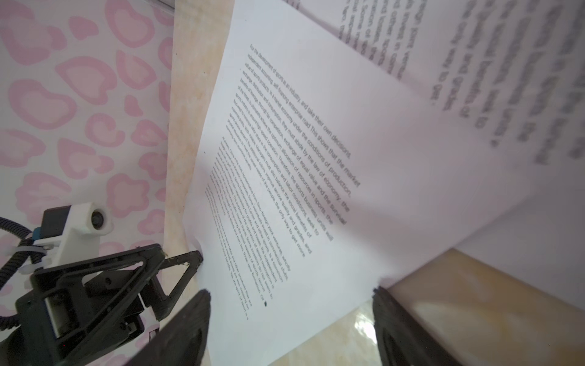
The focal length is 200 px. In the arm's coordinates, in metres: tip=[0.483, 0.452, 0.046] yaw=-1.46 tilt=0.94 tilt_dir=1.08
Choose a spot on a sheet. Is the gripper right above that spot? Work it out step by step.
Sheet: at (342, 183)
Spot straight below the gripper: (329, 279)
Gap right in the picture ≈ 0.010 m
Gap up in the picture ≈ 0.049 m
Picture right, in the arm's axes = (cos(yaw), sin(yaw)) = (cos(-1.46), sin(-1.46)) = (0.111, -0.994)
Picture up, in the arm's axes = (-sin(yaw), cos(yaw)) = (0.994, 0.111)
Move = gap right × picture right + gap up × picture up = 0.010 × (0.111, -0.994) + 0.049 × (0.994, 0.111) = (0.050, -0.005) m
Goal = tip + move = (0.483, 0.452) + (0.050, -0.005) = (0.533, 0.447) m
Length of the move = √(0.050² + (-0.005)²) = 0.050 m
Lined up (within 0.02 m)? 0.050 ≥ 0.02, so no
